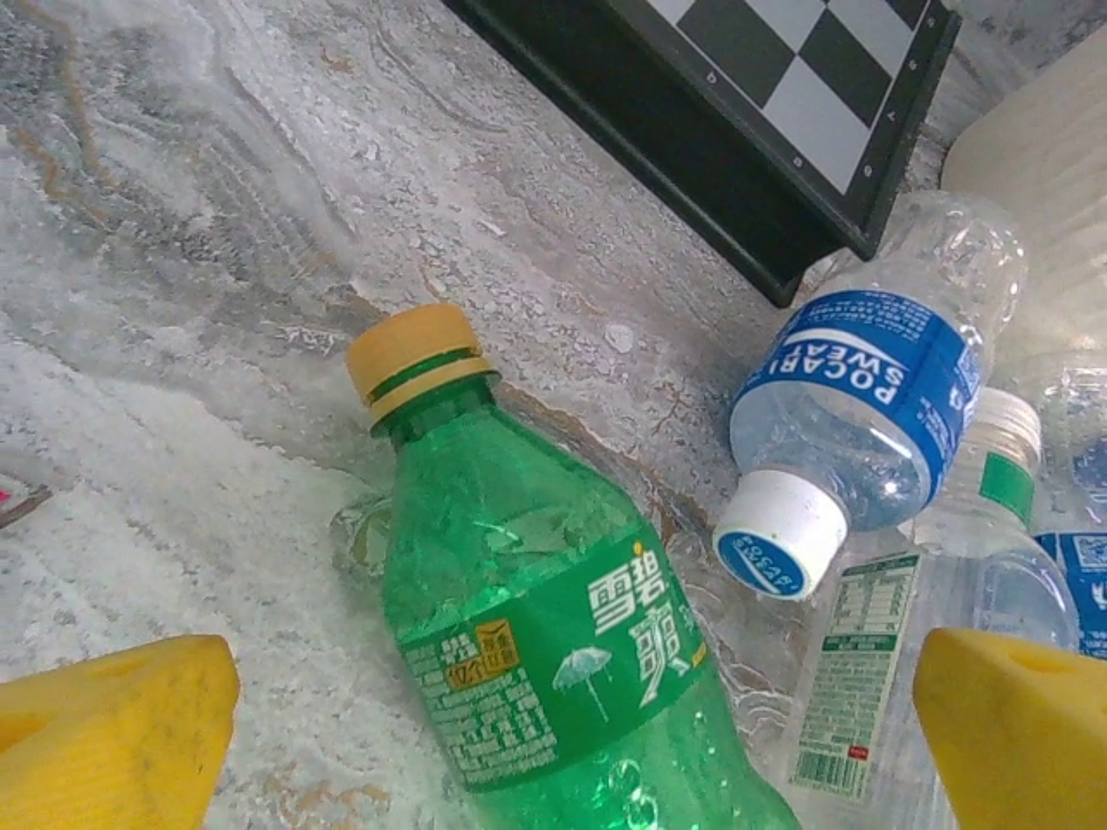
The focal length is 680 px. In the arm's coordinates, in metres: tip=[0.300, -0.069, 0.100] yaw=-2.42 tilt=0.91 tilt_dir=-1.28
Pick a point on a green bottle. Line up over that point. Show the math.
Green bottle: at (556, 652)
Where the gripper would land: (481, 670)
Gap right in the picture ≈ 0.011 m
Gap up in the picture ≈ 0.004 m
Picture right, in the arm's axes = (cos(yaw), sin(yaw)) = (cos(-2.42), sin(-2.42)) = (-0.751, -0.661)
Picture up, in the arm's axes = (-sin(yaw), cos(yaw)) = (0.661, -0.751)
Move = gap right × picture right + gap up × picture up = 0.011 × (-0.751, -0.661) + 0.004 × (0.661, -0.751) = (-0.006, -0.010) m
Goal = tip + move = (0.300, -0.069) + (-0.006, -0.010) = (0.294, -0.079) m
Distance to move = √((-0.006)² + (-0.010)²) = 0.012 m
Lined up already (within 0.02 m)? 0.012 < 0.02, so yes
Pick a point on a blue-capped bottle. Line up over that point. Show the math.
Blue-capped bottle: at (851, 415)
Where the gripper would land: (481, 670)
Gap right in the picture ≈ 0.099 m
Gap up in the picture ≈ 0.064 m
Picture right, in the arm's axes = (cos(yaw), sin(yaw)) = (cos(-2.42), sin(-2.42)) = (-0.751, -0.661)
Picture up, in the arm's axes = (-sin(yaw), cos(yaw)) = (0.661, -0.751)
Move = gap right × picture right + gap up × picture up = 0.099 × (-0.751, -0.661) + 0.064 × (0.661, -0.751) = (-0.032, -0.114) m
Goal = tip + move = (0.300, -0.069) + (-0.032, -0.114) = (0.268, -0.183) m
Distance to move = √((-0.032)² + (-0.114)²) = 0.118 m
Lined up already (within 0.02 m)? 0.118 ≥ 0.02, so no
